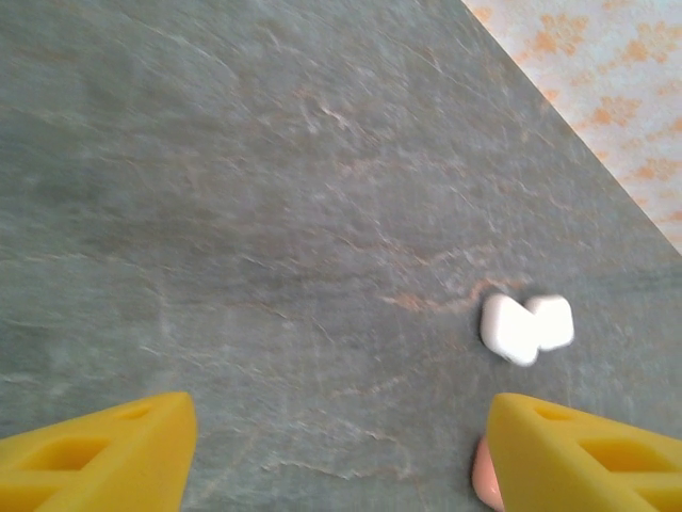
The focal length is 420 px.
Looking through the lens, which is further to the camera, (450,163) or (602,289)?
(602,289)

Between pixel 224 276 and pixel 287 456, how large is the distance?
92mm

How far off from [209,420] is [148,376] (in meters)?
0.034

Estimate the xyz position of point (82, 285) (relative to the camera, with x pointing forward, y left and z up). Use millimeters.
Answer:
(164, 100, -11)

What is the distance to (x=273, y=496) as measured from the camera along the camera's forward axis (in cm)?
19.5

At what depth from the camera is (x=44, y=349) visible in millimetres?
152

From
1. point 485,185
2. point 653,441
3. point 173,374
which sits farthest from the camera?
point 485,185

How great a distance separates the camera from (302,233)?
233 millimetres

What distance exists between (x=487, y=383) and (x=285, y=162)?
0.716ft

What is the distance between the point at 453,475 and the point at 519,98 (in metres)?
0.368

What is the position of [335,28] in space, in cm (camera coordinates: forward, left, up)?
(28.1, 0.0, 15.4)

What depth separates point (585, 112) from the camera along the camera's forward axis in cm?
52.1

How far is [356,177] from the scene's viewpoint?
26.7 cm

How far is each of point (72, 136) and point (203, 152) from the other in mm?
55

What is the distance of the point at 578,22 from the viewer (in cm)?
42.3

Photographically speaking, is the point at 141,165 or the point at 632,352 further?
the point at 632,352

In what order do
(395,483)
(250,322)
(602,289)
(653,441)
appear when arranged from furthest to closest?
(602,289), (395,483), (250,322), (653,441)

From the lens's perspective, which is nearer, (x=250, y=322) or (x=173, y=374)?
(x=173, y=374)

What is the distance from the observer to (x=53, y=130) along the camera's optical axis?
16.7 cm

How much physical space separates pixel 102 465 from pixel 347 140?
0.773ft

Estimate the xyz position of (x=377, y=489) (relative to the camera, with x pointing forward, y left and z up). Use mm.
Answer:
(232, -23, -129)

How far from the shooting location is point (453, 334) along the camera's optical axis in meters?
0.297

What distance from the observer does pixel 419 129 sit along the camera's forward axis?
0.318m
